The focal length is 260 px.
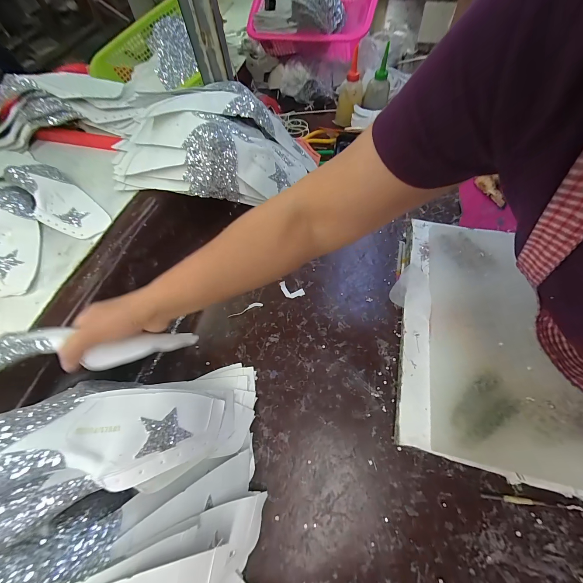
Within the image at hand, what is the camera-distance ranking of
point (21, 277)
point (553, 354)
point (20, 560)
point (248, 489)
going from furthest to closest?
1. point (21, 277)
2. point (248, 489)
3. point (553, 354)
4. point (20, 560)

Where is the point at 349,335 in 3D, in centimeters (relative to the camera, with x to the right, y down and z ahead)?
(9.7, 7.4, 43.1)

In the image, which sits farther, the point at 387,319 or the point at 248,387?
the point at 387,319

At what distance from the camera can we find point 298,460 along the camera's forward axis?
34.8cm

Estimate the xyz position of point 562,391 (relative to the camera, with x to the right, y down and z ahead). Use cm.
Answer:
(35.0, 12.9, 33.2)

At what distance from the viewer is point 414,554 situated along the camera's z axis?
29.9 centimetres

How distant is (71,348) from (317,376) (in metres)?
0.311

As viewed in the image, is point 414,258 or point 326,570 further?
point 414,258

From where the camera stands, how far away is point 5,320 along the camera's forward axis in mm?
390

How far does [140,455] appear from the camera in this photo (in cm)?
24.5

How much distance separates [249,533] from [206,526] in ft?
0.198

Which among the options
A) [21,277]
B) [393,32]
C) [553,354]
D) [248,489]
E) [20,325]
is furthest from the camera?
[393,32]

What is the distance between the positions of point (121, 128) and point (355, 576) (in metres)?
0.936

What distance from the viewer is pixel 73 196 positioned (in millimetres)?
506

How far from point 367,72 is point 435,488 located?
87.2cm

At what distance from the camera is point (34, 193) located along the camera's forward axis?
481mm

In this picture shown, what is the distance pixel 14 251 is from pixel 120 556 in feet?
1.654

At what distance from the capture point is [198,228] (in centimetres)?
56.1

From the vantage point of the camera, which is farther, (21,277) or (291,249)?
(21,277)

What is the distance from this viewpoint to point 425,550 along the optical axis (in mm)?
300

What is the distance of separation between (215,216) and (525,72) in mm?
568

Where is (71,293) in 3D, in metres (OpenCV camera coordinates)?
(-0.345, 0.002, 0.403)

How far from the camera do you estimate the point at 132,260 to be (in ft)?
1.488
